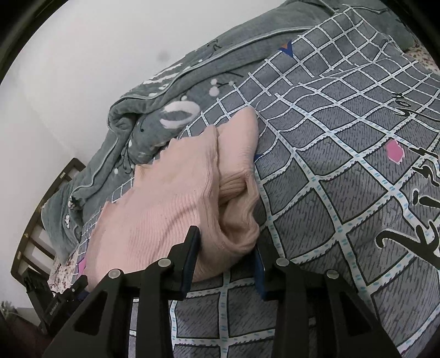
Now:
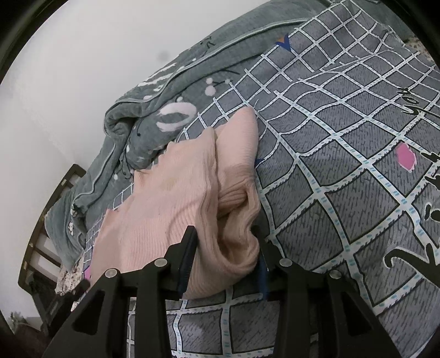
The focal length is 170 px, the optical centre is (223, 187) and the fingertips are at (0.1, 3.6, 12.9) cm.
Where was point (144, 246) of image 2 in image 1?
[143, 236]
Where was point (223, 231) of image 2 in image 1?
[224, 217]
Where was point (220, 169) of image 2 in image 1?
[222, 162]
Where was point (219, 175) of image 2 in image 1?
[220, 167]
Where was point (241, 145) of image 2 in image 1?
[241, 142]
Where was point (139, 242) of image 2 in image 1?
[138, 233]
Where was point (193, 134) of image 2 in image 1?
[195, 132]
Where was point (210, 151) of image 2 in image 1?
[212, 147]
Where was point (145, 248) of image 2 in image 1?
[144, 238]
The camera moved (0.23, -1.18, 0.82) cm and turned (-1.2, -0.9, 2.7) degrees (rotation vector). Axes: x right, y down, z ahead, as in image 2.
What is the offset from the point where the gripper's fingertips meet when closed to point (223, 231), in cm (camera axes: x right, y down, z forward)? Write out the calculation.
In image 1: (224, 217)
Lens distortion: small
Without the rotation = (224, 217) rotated by (1.2, 0.9, -2.7) degrees = (228, 213)
Parallax in y = 213 − 231 = -18 px
Pixels from centre = 213 − 187 = 26 px
Depth = (focal length × move down − pixels from centre × move ahead) / parallax = (170 × (-1.18) − 26 × 0.82) / (-18) = (-200.6 − 21.32) / (-18) = -221.92 / (-18) = 12.3 cm
Right of the camera = (x − centre x) × depth / focal length = (223 − 223) × 12.3 / 170 = 0.0 cm
Down from the camera = (y − centre y) × depth / focal length = (231 − 187) × 12.3 / 170 = 3.2 cm
From the fingertips = (right, down, depth) − fingertips = (0.0, 3.2, 12.3) − (0.1, 3.6, 12.9) = (-0.1, -0.4, -0.6) cm
If I closed now, would that point be between the fingertips? yes
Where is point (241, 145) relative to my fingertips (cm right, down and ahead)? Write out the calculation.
In image 1: (241, 142)
Lens distortion: small
Without the rotation = (241, 142) rotated by (1.2, 0.9, -2.7) degrees = (242, 137)
Parallax in y = 137 − 145 = -8 px, too small to triangulate
Depth ≈ 16.0 cm
Right of the camera = (x − centre x) × depth / focal length = (241 − 223) × 16.0 / 170 = 1.7 cm
Down from the camera = (y − centre y) × depth / focal length = (145 − 187) × 16.0 / 170 = -4.0 cm
From the fingertips = (right, down, depth) − fingertips = (1.7, -4.0, 16.0) − (0.1, 3.6, 12.9) = (1.6, -7.6, 3.1) cm
If I closed now, would that point be between the fingertips? no
